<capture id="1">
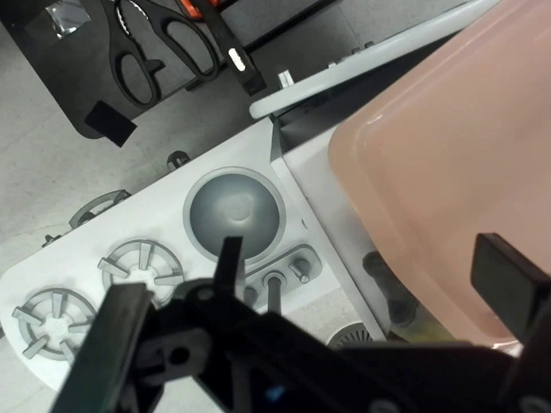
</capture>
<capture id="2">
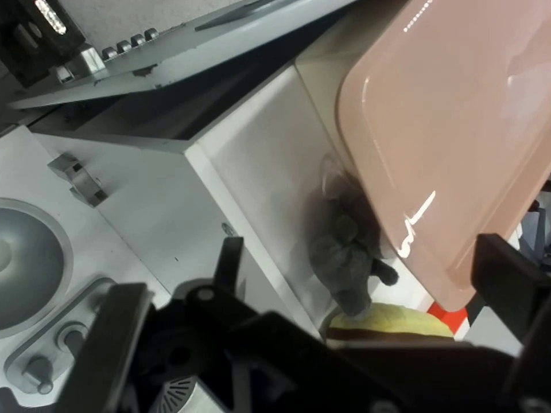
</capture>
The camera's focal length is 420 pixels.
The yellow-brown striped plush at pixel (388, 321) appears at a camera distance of 0.232 m.
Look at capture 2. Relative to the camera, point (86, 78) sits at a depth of 0.290 m.
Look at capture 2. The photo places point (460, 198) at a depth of 0.215 m.
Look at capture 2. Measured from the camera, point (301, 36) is 0.236 m away.
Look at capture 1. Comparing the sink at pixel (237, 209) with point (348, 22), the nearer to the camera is the sink at pixel (237, 209).
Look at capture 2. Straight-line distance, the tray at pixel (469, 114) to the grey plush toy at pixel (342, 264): 0.099 m.
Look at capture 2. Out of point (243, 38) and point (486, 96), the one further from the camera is point (486, 96).
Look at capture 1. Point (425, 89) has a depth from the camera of 0.193 m.
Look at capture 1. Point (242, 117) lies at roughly 1.057 m from the camera.
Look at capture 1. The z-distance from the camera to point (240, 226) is 0.694 m.
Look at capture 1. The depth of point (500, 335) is 0.214 m.
